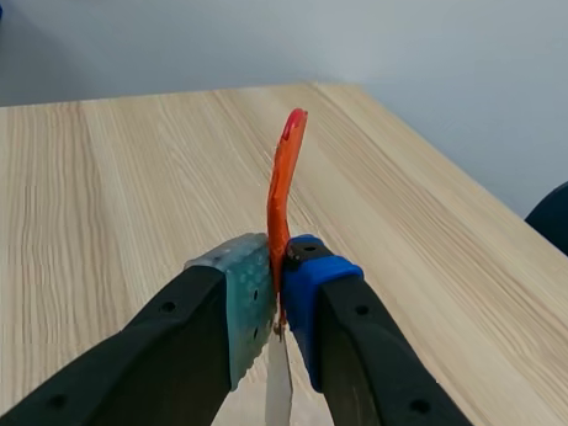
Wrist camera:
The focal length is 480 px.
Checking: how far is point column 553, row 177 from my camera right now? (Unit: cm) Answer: ~74.2cm
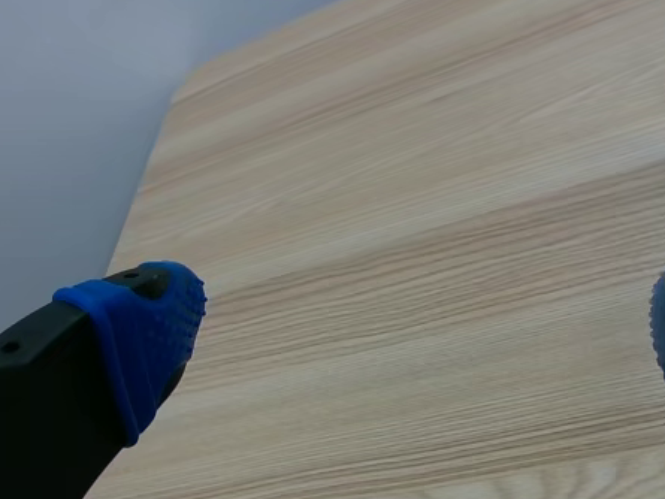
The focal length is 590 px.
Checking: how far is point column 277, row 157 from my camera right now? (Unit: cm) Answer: ~51.2cm
